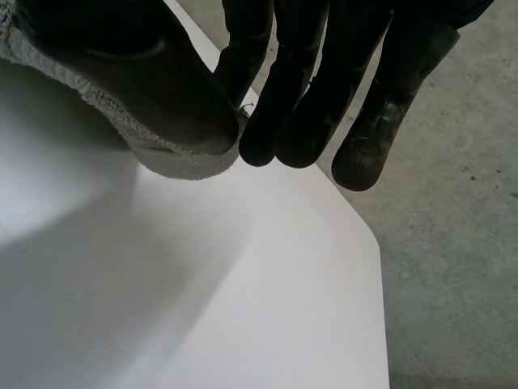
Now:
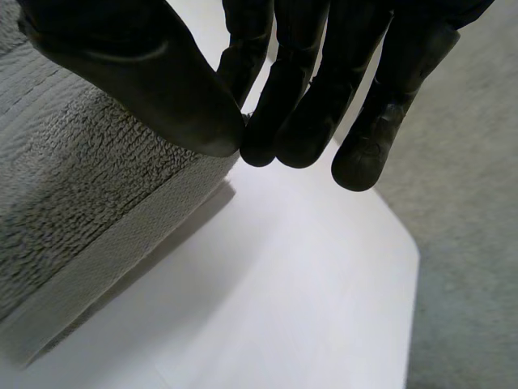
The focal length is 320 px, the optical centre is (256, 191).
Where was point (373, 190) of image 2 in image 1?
[334, 185]
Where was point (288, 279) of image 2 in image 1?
[275, 272]
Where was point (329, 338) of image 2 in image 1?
[321, 331]
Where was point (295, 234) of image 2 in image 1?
[275, 227]
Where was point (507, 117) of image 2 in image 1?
[450, 112]
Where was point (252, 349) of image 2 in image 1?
[251, 350]
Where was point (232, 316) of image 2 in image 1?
[228, 315]
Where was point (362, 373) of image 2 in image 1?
[353, 363]
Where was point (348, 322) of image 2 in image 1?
[334, 314]
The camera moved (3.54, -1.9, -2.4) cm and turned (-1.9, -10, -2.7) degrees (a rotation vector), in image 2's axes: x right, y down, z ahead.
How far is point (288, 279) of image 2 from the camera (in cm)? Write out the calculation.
In image 1: (275, 272)
Lens distortion: small
Corrected for the turn = (275, 272) rotated by (1.9, 10, 2.7) degrees = (328, 265)
Disparity in x = 328 − 288 = 40 px
Pixels from centre = 328 − 256 = 72 px
Depth = (focal length × move right − pixels from centre × move ahead) ÷ disparity = (320 × 3.54 − 72 × (-2.4)) ÷ 40 = (1132.8 − (-172.8)) ÷ 40 = 1305.6 ÷ 40 = 32.6 cm
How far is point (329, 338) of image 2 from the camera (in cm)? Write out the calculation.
In image 1: (321, 331)
Lens distortion: small
Corrected for the turn = (321, 331) rotated by (1.9, 10, 2.7) degrees = (374, 330)
Disparity in x = 374 − 329 = 45 px
Pixels from centre = 374 − 256 = 118 px
Depth = (focal length × move right − pixels from centre × move ahead) ÷ disparity = (320 × 3.54 − 118 × (-2.4)) ÷ 45 = (1132.8 − (-283.2)) ÷ 45 = 1416 ÷ 45 = 31.5 cm
